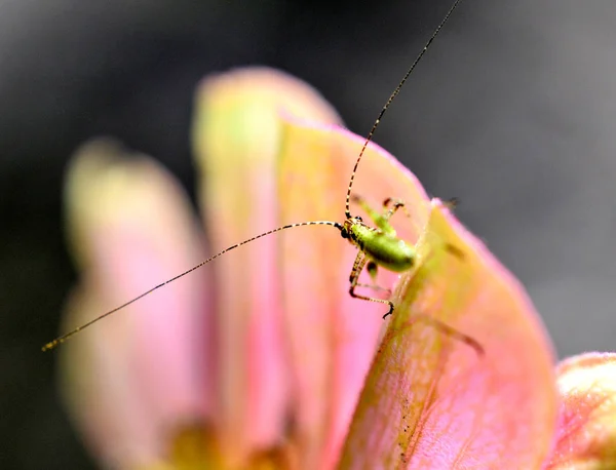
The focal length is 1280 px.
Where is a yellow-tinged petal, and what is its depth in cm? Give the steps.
Location: (252, 268)
Edges: (242, 459), (248, 71)
Size in pixels = sqrt((248 - 242)**2 + (459 - 71)**2) = 388 px
True size ~ 2.5 cm
Distance = focal length * true size / size in pixels = 1280 * 2.5 / 388 = 8.2 cm
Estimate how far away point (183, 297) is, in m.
0.09
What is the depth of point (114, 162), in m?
0.10
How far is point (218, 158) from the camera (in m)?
0.08
